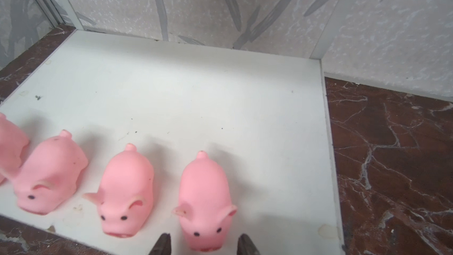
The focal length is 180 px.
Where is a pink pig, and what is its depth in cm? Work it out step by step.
Position in the image: (205, 210)
Opposite edges: (179, 196), (236, 209)
Size in pixels = √((236 - 179)² + (209 - 196)²) = 58 px
Physical size ≈ 3.1 cm
Distance from the camera = focal length · physical size / size in pixels = 180 · 3.1 / 58 = 9.6 cm
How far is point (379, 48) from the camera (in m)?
0.362
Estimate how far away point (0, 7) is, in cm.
47.8
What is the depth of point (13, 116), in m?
0.163
